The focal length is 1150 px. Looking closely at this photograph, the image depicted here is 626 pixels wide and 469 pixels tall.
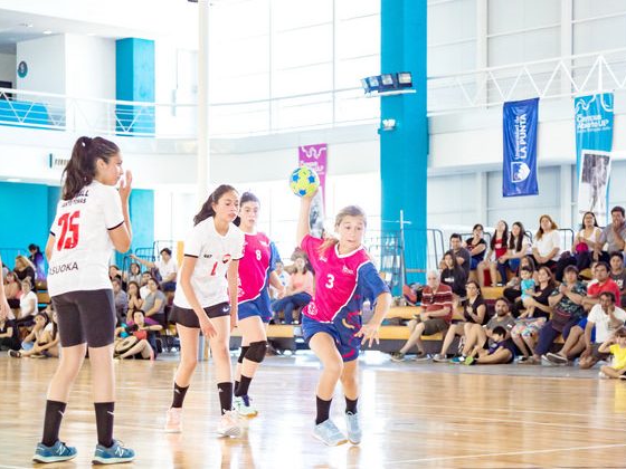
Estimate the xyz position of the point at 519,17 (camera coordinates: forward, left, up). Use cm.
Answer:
(2941, -524, 552)

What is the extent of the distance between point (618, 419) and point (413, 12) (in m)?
15.8

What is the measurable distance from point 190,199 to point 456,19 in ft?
34.9

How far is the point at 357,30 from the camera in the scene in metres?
32.2

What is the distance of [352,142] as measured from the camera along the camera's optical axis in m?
26.6

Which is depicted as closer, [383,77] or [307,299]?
[307,299]

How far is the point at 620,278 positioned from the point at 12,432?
10436 millimetres

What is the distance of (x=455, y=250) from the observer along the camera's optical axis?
18.1 m

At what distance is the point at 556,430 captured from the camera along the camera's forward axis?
7971mm

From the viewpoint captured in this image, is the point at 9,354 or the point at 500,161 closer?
the point at 9,354

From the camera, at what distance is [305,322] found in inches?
287

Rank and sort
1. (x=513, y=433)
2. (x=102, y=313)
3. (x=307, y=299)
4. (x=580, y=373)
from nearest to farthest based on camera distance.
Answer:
1. (x=102, y=313)
2. (x=513, y=433)
3. (x=580, y=373)
4. (x=307, y=299)

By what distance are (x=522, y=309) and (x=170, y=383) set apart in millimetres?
6237

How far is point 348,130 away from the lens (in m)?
26.7

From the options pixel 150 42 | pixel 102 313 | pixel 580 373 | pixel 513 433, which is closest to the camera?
pixel 102 313

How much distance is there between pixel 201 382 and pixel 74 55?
863 inches

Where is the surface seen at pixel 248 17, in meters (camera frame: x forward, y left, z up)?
(35.12, 1.96, 6.63)

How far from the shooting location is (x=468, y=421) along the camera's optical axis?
8592 mm

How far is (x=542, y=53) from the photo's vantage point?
28.8 metres

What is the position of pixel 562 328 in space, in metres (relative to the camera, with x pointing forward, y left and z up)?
(15.95, -3.44, -1.30)

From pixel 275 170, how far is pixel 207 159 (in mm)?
11311

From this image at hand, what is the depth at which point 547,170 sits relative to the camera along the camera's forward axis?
28595mm

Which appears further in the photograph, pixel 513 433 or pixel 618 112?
pixel 618 112
